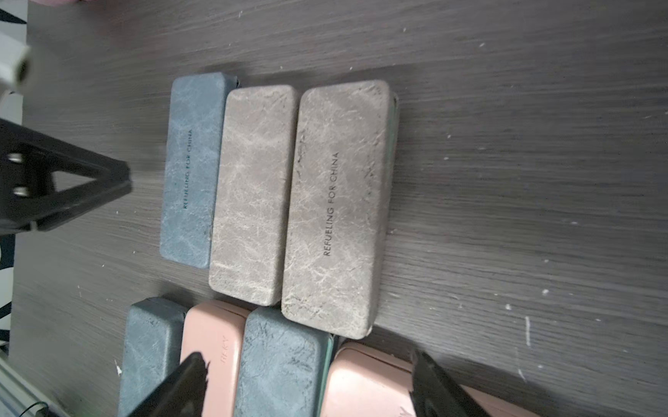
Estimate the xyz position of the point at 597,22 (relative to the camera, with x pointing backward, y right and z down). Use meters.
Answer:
(-0.160, 0.148, -0.097)

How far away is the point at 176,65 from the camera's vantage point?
0.29m

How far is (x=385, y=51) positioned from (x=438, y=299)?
175mm

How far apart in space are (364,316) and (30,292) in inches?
24.09

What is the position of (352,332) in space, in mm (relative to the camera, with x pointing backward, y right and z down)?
(-168, 12, 76)

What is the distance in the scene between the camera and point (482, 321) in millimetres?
173

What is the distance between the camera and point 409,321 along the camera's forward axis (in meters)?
0.19

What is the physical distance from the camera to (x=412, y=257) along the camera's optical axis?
190 mm

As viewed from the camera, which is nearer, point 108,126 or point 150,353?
point 150,353

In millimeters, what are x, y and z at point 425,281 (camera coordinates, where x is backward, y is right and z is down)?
(-187, 64, 49)

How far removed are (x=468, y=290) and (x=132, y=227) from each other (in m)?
0.37

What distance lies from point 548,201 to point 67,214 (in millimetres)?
329

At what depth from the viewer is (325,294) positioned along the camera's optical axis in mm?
176

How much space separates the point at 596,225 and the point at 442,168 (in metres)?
0.09

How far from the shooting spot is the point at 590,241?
157mm

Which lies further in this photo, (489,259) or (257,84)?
(257,84)

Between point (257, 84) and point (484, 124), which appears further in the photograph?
point (257, 84)

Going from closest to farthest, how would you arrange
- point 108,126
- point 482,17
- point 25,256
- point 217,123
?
point 482,17 < point 217,123 < point 108,126 < point 25,256

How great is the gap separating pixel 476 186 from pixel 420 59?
0.09 m

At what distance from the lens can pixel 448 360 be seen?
0.18 metres

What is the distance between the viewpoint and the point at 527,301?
0.543 feet

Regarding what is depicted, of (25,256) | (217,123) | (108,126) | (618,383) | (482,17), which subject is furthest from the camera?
(25,256)

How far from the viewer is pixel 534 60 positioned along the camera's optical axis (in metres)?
0.17
